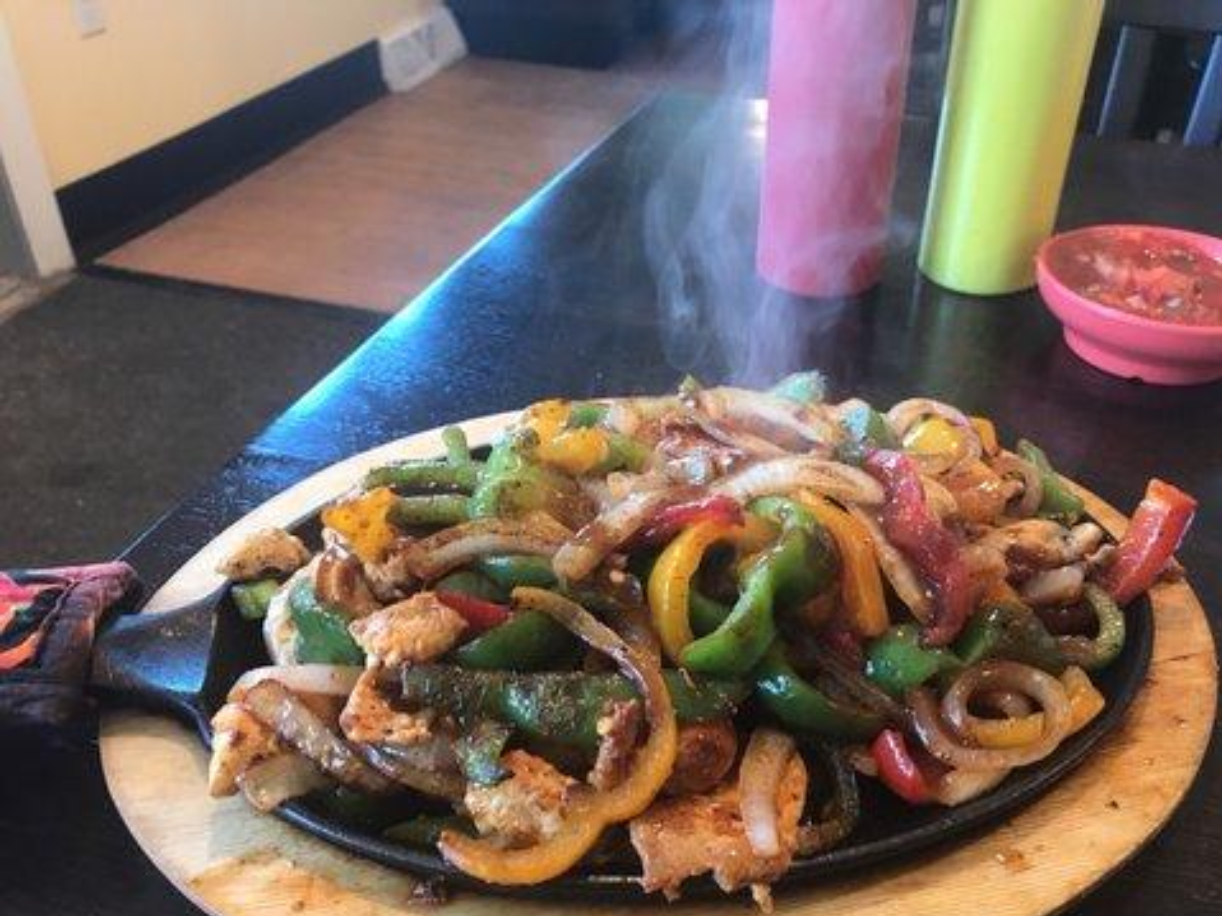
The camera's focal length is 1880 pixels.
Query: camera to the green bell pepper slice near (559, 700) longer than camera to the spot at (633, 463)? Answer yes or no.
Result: No.
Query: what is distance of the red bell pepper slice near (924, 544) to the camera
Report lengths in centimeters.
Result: 52.3 centimetres.
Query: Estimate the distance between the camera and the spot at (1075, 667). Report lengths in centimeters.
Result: 53.2 centimetres.
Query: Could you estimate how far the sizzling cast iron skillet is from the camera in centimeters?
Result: 49.6 centimetres.
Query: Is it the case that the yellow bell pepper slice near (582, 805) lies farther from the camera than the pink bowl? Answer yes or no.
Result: No.
